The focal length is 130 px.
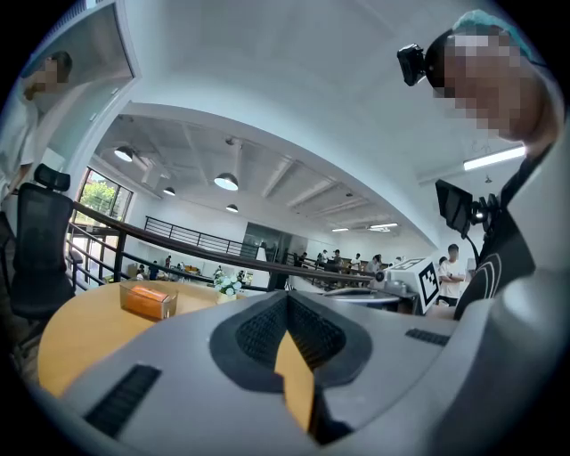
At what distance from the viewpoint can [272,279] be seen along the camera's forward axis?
2.898 ft

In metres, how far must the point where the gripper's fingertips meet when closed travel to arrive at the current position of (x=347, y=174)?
1.359

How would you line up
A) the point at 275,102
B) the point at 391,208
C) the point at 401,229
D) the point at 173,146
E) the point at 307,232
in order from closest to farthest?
the point at 275,102 → the point at 391,208 → the point at 173,146 → the point at 401,229 → the point at 307,232

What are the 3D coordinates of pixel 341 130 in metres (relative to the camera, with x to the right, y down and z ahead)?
(0.629, -1.072, 1.237)

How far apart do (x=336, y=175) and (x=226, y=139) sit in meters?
1.763

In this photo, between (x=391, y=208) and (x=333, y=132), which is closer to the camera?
(x=333, y=132)

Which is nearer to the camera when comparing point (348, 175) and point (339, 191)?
point (348, 175)

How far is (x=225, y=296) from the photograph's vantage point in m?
0.504

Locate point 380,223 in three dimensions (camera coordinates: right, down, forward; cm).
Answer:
(344.6, -14.1, 423.6)

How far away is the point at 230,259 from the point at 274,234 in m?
5.227

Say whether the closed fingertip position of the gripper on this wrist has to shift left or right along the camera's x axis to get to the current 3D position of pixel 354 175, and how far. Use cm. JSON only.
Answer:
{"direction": "right", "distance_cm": 68.4}

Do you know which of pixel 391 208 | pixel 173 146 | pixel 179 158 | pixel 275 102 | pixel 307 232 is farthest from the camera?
pixel 307 232

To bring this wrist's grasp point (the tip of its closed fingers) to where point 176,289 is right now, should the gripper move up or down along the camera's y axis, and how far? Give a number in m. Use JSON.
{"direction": "down", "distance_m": 0.246}

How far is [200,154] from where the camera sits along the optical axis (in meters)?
2.936

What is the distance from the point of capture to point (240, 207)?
207.32 inches

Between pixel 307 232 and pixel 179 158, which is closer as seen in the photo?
pixel 179 158

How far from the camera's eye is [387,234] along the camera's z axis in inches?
171.08

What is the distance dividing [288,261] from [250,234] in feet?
7.032

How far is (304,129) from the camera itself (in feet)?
3.439

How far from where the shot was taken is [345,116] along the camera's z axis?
4.226 ft

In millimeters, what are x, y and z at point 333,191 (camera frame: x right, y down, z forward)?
(1358, -1005, 3556)

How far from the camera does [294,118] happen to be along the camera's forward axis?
1.025m

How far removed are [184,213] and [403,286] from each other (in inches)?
236.88

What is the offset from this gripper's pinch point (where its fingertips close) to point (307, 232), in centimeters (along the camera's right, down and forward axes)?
(107.7, 22.5, 618.1)

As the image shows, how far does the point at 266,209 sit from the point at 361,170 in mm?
4659

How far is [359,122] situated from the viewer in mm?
1377

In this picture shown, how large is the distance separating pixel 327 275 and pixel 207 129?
323.2cm
